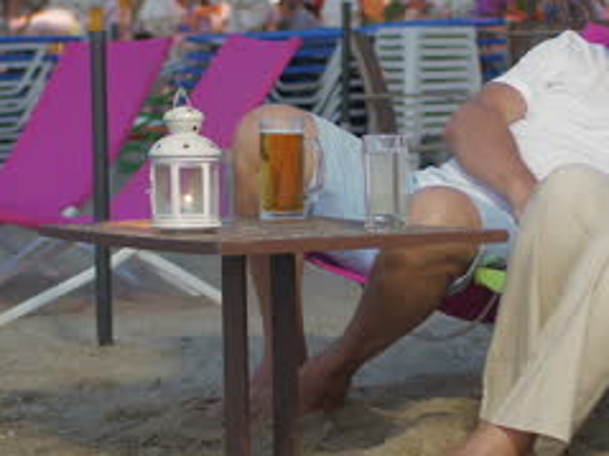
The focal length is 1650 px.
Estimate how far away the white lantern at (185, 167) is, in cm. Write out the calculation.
Opposite edges: (182, 88), (182, 229)
Actual size ≈ 25.7 cm
Size in pixels = 229 - 88 = 141 px
Distance from the camera = focal length * actual size / size in pixels = 1650 * 25.7 / 141 = 300.7 cm
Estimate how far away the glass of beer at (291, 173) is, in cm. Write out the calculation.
Opposite edges: (284, 114), (284, 218)
Actual size ≈ 19.5 cm
Size in pixels = 218 - 114 = 104 px
Distance from the camera = focal length * actual size / size in pixels = 1650 * 19.5 / 104 = 309.4 cm
